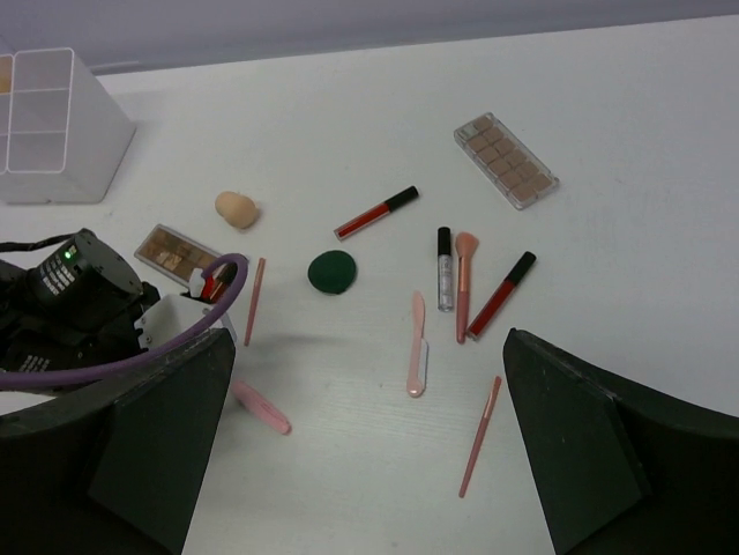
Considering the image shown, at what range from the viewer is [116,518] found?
3.26 inches

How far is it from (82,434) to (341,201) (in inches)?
18.62

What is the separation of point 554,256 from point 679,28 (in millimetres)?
346

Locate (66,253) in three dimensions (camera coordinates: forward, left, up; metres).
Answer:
(0.280, 0.186, 0.014)

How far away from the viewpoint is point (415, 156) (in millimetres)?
539

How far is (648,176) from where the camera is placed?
0.459 meters

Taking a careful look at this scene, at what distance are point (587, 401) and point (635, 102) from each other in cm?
53.2

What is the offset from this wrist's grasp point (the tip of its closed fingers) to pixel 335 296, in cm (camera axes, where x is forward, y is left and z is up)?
(33.0, 3.2, -0.1)

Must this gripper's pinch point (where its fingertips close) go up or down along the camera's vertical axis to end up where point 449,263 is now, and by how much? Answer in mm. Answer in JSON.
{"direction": "up", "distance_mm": 34}

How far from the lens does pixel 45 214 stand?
25.30 inches

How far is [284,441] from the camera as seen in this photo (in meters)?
0.423

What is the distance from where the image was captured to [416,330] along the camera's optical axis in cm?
44.1

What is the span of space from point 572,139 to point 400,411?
1.141ft

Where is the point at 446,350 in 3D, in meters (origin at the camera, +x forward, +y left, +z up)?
(0.427, -0.076, -0.070)

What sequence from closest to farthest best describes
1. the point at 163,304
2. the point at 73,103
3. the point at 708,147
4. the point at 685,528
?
the point at 685,528
the point at 163,304
the point at 708,147
the point at 73,103

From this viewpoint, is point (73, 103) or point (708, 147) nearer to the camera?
point (708, 147)

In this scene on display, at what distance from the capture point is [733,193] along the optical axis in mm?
431

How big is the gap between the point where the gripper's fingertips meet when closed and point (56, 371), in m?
0.252

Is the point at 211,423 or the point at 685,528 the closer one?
the point at 685,528

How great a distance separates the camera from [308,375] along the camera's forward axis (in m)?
0.447

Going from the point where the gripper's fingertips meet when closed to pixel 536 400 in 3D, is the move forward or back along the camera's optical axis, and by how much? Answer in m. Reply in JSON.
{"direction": "back", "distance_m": 0.030}

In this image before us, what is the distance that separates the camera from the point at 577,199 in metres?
0.465

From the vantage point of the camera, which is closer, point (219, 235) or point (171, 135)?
point (219, 235)

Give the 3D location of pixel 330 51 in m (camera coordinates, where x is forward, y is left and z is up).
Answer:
(0.686, 0.053, 0.340)

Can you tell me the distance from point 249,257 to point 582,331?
35.7 centimetres

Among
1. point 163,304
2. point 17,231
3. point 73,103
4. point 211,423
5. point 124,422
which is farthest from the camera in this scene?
point 17,231

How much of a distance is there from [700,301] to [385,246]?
0.295m
